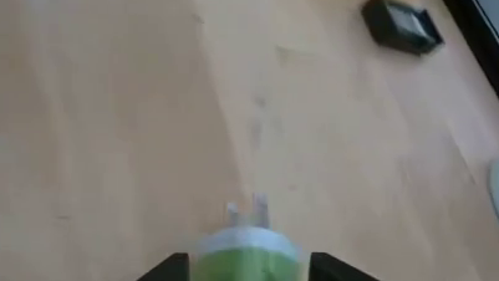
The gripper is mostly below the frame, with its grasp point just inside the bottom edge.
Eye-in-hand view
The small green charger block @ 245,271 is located 0.001 metres from the end effector's fingertips.
